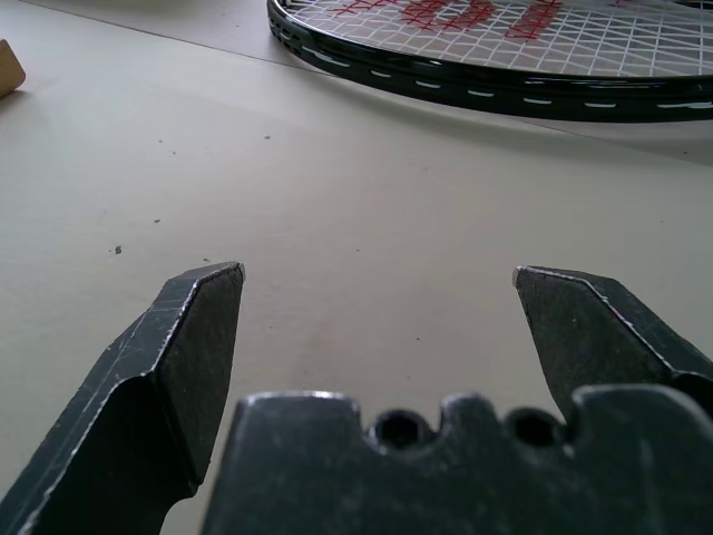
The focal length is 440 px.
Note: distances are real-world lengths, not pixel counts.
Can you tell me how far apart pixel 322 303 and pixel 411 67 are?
140 millimetres

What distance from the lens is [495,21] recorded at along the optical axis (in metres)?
0.28

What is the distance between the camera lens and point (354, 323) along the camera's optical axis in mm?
136

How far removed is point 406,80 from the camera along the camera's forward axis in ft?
0.73

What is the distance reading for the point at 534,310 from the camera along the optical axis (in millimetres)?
96

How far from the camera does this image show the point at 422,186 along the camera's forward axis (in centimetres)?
18.3

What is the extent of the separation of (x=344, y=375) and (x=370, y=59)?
0.17 meters

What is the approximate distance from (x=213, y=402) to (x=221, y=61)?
10.01 inches

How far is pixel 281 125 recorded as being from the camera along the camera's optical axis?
216mm

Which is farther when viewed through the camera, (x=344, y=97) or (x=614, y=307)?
(x=344, y=97)

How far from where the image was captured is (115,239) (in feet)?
0.54

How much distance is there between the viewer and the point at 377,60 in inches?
8.86

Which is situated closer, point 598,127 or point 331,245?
point 331,245

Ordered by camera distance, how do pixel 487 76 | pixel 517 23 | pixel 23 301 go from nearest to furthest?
pixel 23 301, pixel 487 76, pixel 517 23

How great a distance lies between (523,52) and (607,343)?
236 mm

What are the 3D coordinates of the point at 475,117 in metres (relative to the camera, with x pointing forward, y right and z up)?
(0.220, 0.063, 0.075)

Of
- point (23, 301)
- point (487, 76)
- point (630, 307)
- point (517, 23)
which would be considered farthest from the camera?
point (517, 23)

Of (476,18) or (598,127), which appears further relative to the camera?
(476,18)

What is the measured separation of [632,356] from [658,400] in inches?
0.54

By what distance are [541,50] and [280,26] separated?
15.8 cm

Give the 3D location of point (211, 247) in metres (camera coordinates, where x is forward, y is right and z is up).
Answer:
(0.159, -0.051, 0.007)

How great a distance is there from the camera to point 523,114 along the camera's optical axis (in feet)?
0.71

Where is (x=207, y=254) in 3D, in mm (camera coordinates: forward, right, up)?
(157, -51, 4)
